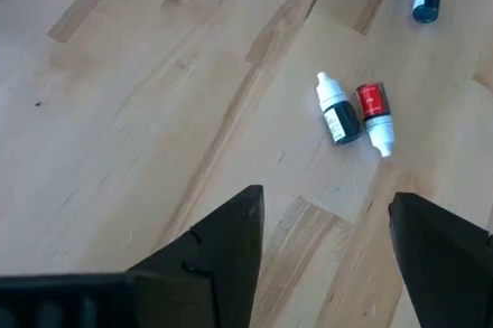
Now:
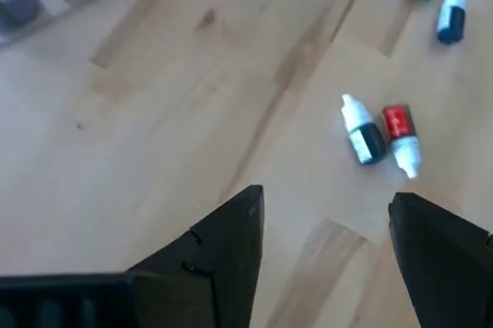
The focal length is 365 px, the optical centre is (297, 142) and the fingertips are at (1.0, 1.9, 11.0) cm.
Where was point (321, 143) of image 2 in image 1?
[295, 123]
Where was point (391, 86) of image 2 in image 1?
[366, 64]
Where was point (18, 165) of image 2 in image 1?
out of view
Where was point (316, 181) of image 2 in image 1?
[290, 161]
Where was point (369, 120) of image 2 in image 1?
[343, 98]
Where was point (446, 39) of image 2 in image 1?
[421, 18]
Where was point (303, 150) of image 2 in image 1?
[276, 130]
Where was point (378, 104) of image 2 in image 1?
[352, 82]
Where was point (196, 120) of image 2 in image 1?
[165, 99]
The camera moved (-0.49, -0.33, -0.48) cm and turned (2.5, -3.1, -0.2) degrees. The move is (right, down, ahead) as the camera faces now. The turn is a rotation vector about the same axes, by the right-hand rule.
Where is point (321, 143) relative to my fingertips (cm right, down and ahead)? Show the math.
In image 1: (295, 123)
Lens distortion: small
With the camera's turn undone = (295, 123) rotated by (-2.5, 3.1, 0.2) degrees = (315, 139)
Parallax in x = 315 − 321 = -6 px, too small to triangulate
Estimated depth ≈ 25.9 cm
Right of the camera = (x − centre x) × depth / focal length = (321 − 297) × 25.9 / 365 = 1.7 cm
Down from the camera = (y − centre y) × depth / focal length = (143 − 142) × 25.9 / 365 = 0.1 cm
Offset = (right, down, depth) − fingertips = (1.7, 0.1, 25.9) − (1.0, 1.9, 11.0) = (0.7, -1.8, 14.9) cm
Between the fingers? no
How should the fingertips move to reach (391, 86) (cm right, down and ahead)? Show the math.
In image 1: (366, 64)
Lens distortion: small
With the camera's turn undone = (366, 64) rotated by (-2.5, 3.1, 0.2) degrees = (386, 80)
Parallax in y = 80 − 86 = -6 px, too small to triangulate
Estimated depth ≈ 28.6 cm
Right of the camera = (x − centre x) × depth / focal length = (391 − 297) × 28.6 / 365 = 7.4 cm
Down from the camera = (y − centre y) × depth / focal length = (86 − 142) × 28.6 / 365 = -4.4 cm
Offset = (right, down, depth) − fingertips = (7.4, -4.4, 28.6) − (1.0, 1.9, 11.0) = (6.4, -6.3, 17.6) cm
Between the fingers? no
